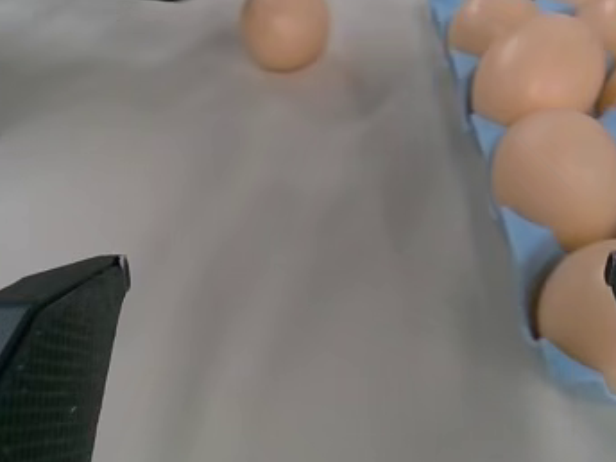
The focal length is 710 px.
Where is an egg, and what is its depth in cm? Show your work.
Position in the image: (287, 18)
Edge pixels: (240, 23), (330, 23)
Apparent size = 330 - 240 = 90 px
Actual size: about 4.0 cm
Depth = focal length * actual size / apparent size = 710 * 4.0 / 90 = 31.6 cm
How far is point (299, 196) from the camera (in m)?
0.27
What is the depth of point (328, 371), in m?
0.20
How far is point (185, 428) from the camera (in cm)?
18.8
